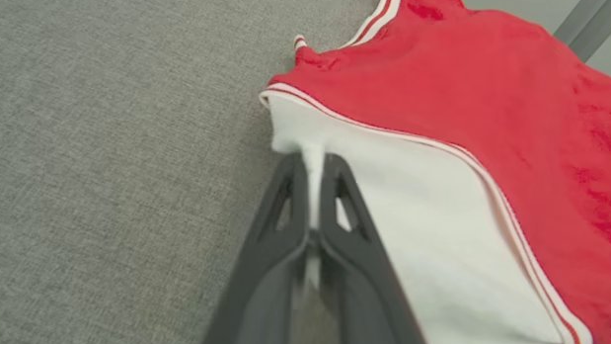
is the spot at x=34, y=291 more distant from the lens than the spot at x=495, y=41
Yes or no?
no
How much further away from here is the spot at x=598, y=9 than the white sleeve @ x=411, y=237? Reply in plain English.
That's about 20.0 in.
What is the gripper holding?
It seems to be pinching the white part of the red and white garment.
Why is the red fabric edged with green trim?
The trim isn't green; it is white with a red stripe.
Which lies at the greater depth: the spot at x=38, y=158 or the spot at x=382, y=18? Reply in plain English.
I think the spot at x=382, y=18.
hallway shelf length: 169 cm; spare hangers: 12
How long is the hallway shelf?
169 cm
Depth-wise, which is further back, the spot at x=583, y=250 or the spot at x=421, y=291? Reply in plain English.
The spot at x=583, y=250 is more distant.
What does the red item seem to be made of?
Soft fabric
